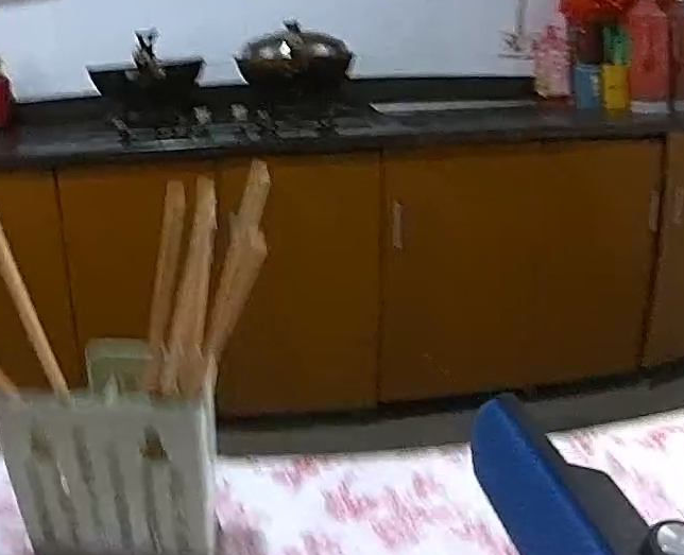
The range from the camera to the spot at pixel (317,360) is 163 cm.
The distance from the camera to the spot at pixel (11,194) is 137 cm.
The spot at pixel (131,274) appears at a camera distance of 147 cm.
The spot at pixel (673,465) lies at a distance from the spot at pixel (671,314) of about 141 cm.
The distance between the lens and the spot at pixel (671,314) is 174 cm.
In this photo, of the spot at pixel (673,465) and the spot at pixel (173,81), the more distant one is the spot at pixel (173,81).
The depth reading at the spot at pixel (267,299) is 155 cm.
